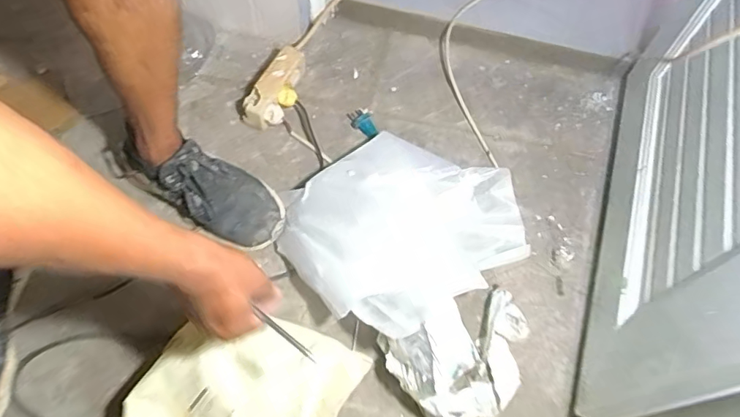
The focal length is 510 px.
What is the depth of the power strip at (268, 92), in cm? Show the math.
Opposite edges: (291, 46), (255, 128)
True span ≈ 15.8 cm
Span in the image = √((291 − 255)² + (128 − 46)²) = 90 px
Depth = focal length × true span ÷ span in the image = 510 × 15.8 ÷ 90 = 89.5 cm
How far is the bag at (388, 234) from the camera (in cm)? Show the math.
Opposite edges: (315, 293), (509, 169)
True span ≈ 34.1 cm
Span in the image = √((509 − 315)² + (293 − 169)²) = 230 px
Depth = focal length × true span ÷ span in the image = 510 × 34.1 ÷ 230 = 75.6 cm
